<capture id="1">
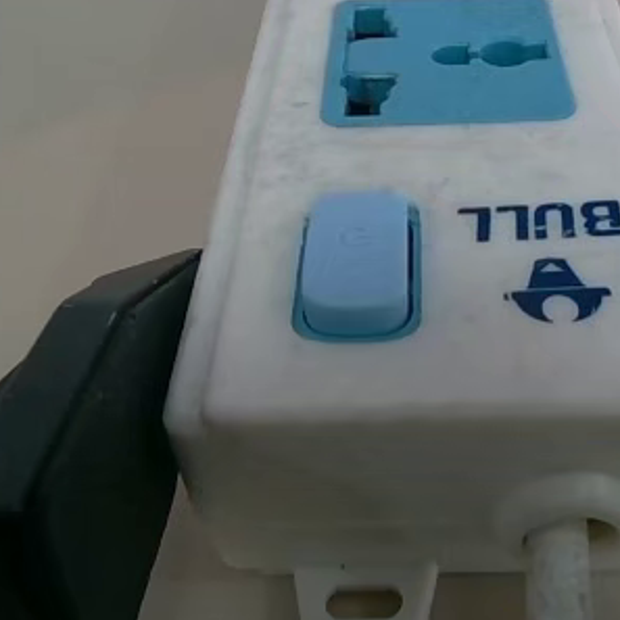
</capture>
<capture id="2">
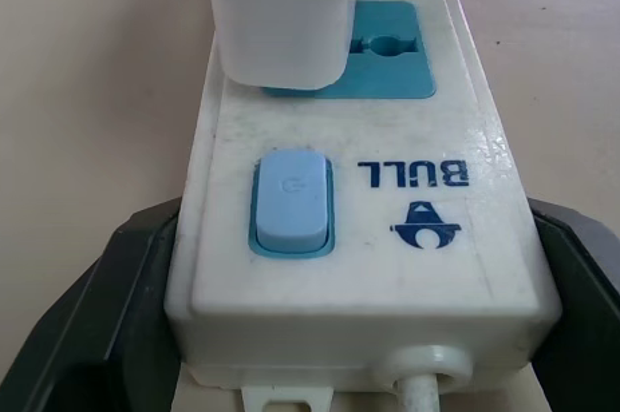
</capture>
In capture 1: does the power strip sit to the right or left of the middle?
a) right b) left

a)

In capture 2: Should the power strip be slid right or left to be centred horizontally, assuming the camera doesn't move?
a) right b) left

b)

